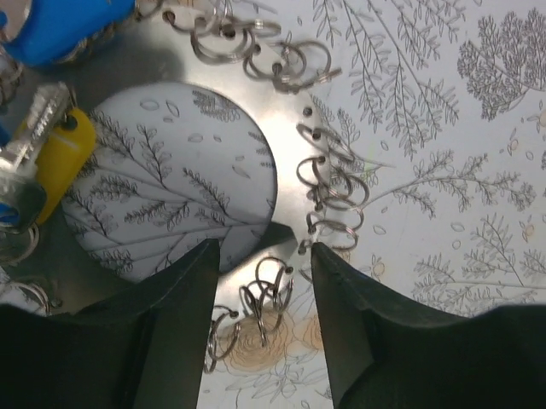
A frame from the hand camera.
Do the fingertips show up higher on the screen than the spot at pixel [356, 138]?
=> No.
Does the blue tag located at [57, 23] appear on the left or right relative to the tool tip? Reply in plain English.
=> In the photo, the blue tag located at [57, 23] is found to the left of the gripper.
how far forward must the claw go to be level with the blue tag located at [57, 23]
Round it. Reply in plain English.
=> For the fingertips to be even with the blue tag located at [57, 23], the arm must advance 3 cm.
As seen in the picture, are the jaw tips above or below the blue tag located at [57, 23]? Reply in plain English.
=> In the picture, the jaw tips are below the blue tag located at [57, 23].
